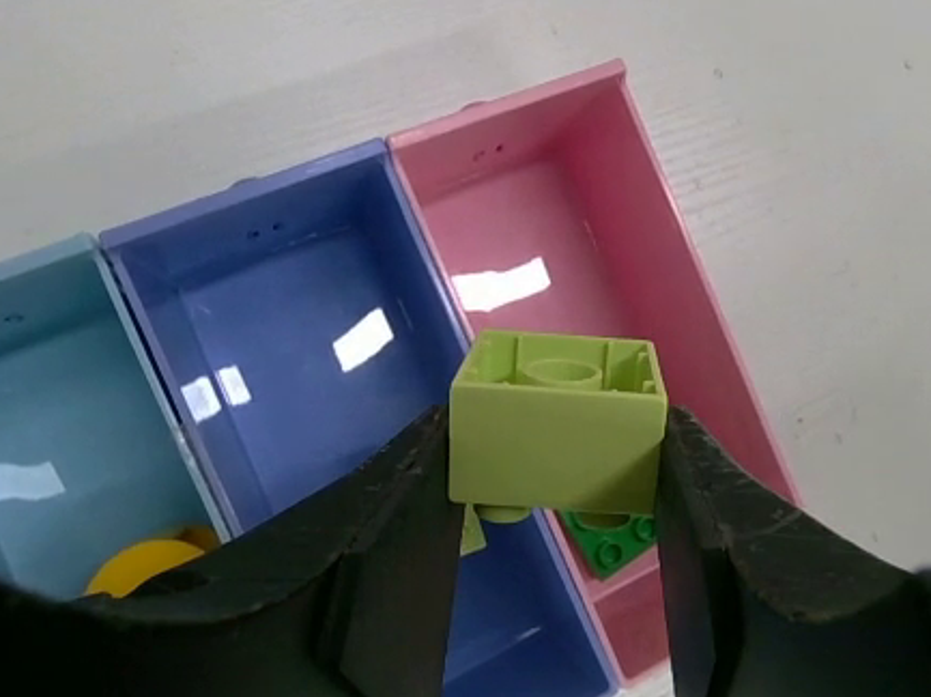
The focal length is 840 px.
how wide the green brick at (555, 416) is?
1.2 in.
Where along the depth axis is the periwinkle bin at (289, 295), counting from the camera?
11.1 in.
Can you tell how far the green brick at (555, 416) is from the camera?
4.8 in.
